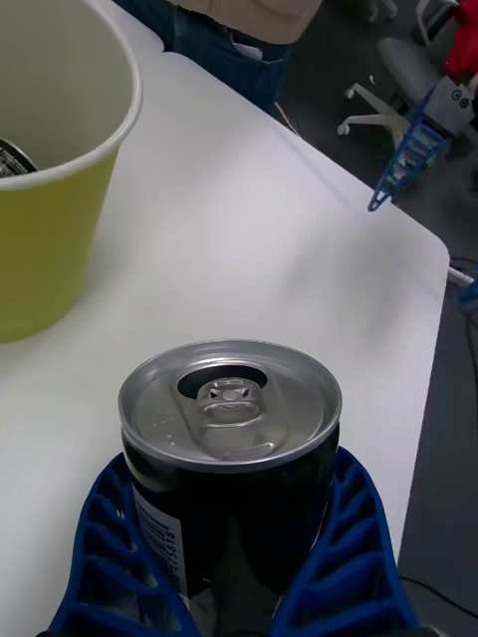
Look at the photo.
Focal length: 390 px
Which sits further from the lens, point 461,159 or point 133,227?
point 461,159
Which sits further from the lens, point 18,206 or point 213,51?
point 213,51
Which sits further from the lens, point 167,342 or point 205,56?
point 205,56
what is distance of point 427,282 to the camera
(Unit: centimeters)
63.2 cm
So how far is point 133,227 from point 205,56, in centimeters?
38.6 cm
